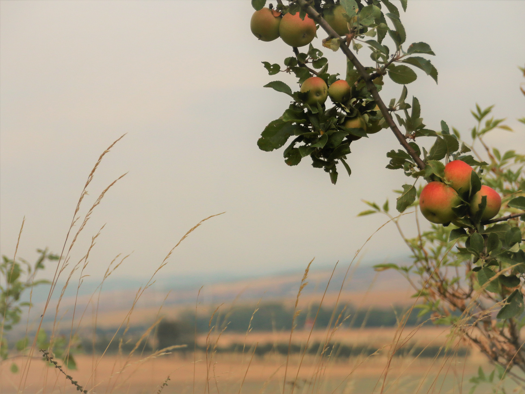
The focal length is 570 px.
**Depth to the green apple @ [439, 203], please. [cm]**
88.8 centimeters.

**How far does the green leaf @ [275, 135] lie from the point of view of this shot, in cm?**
91.9 centimeters.

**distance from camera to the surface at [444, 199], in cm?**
88.8 centimeters.

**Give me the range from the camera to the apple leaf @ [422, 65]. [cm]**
89.3 centimeters.

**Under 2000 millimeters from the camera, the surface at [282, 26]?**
Yes.

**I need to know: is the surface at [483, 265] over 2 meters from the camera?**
No.

